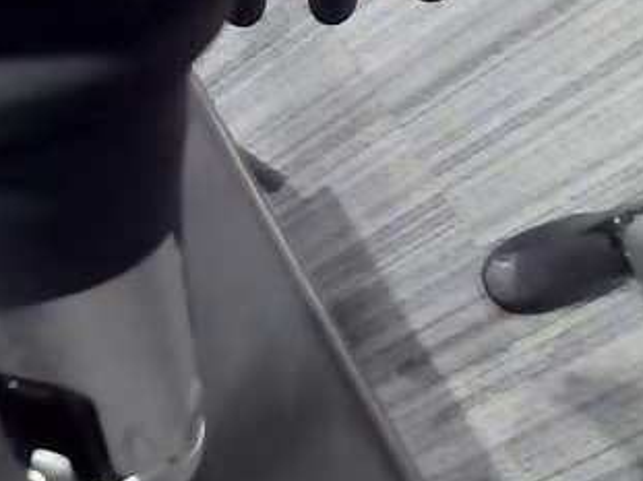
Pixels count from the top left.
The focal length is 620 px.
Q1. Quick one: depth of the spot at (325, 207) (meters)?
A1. 0.653 meters.

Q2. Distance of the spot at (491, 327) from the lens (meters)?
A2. 0.616 meters.

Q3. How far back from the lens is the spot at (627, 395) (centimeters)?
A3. 59.3 centimeters.

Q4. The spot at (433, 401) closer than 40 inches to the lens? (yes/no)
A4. Yes.

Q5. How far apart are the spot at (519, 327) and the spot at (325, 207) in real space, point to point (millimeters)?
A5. 211 millimeters.

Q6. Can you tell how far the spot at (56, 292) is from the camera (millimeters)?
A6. 63 millimeters.

